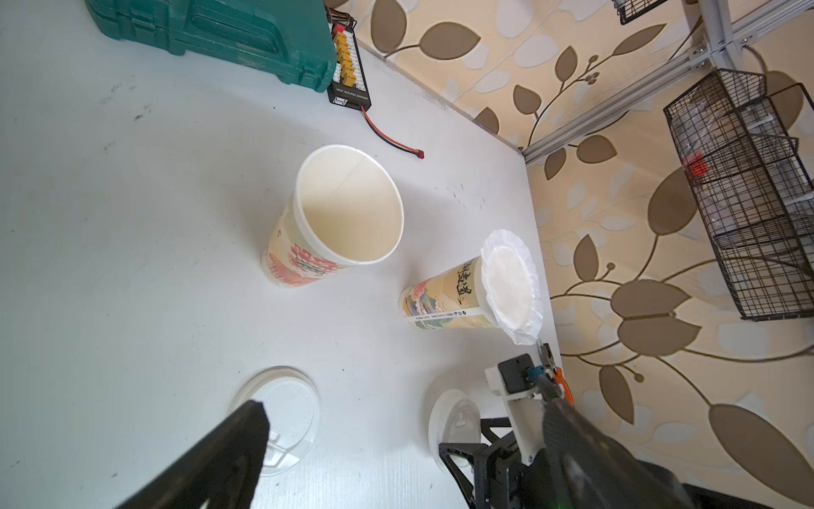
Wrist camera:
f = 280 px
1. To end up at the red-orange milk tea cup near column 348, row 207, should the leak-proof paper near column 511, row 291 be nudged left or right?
left
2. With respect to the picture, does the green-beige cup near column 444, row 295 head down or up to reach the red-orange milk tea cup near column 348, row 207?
up
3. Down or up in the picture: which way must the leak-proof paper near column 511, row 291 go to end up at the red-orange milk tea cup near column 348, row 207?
up
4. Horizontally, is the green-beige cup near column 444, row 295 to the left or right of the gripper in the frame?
right
